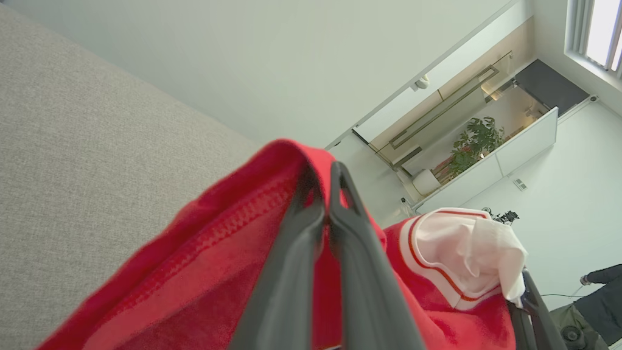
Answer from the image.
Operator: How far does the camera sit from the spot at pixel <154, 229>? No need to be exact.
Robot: ~29 cm.
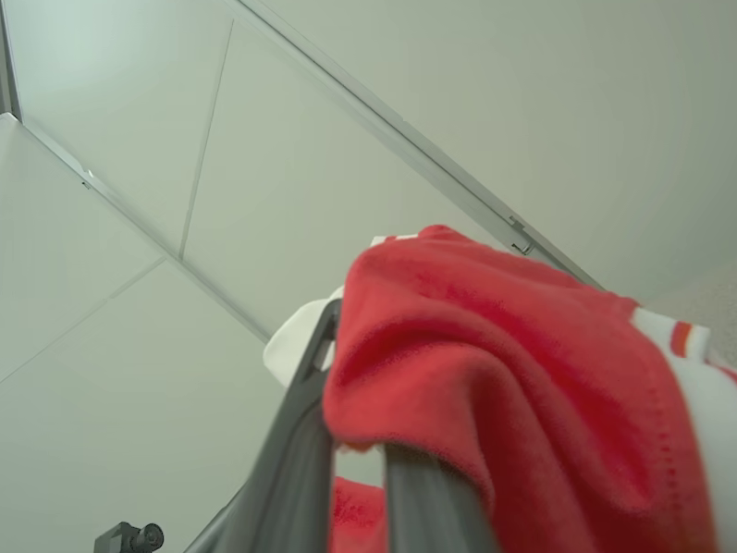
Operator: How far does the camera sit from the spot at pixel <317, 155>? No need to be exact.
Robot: ~93 cm.
